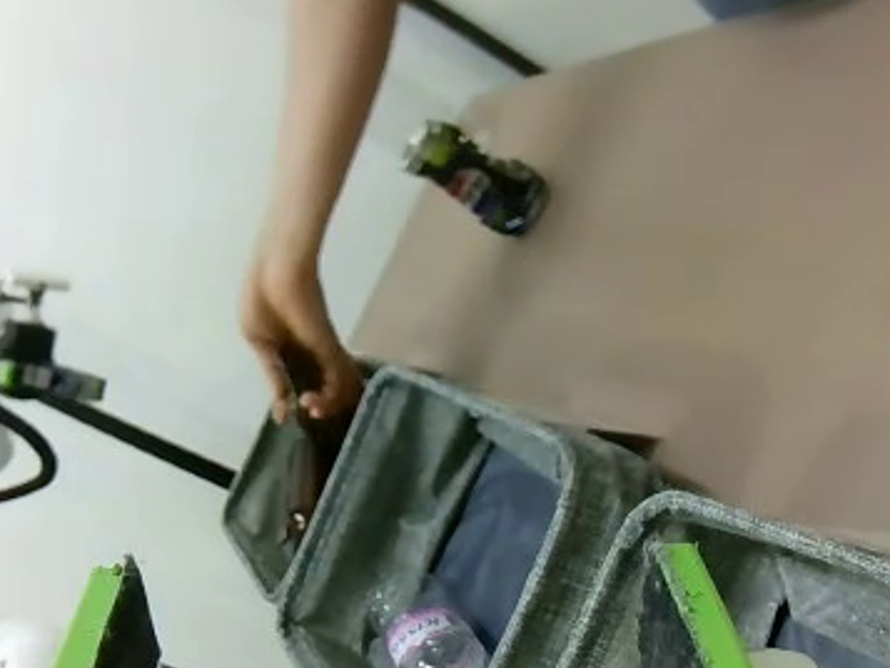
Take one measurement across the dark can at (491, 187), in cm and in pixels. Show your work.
Physical size ≈ 13.3 cm
Endpoints: (412, 139), (538, 215)
Size in pixels = √((538 - 412)² + (215 - 139)²) = 147 px
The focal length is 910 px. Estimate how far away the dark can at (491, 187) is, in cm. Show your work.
Depth = focal length · physical size / size in pixels = 910 · 13.3 / 147 = 82.3 cm
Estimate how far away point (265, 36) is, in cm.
172.7
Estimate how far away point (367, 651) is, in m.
0.67
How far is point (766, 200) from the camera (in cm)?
52.0
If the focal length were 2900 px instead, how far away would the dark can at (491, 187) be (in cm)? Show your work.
Depth = focal length · physical size / size in pixels = 2900 · 13.3 / 147 = 262.4 cm
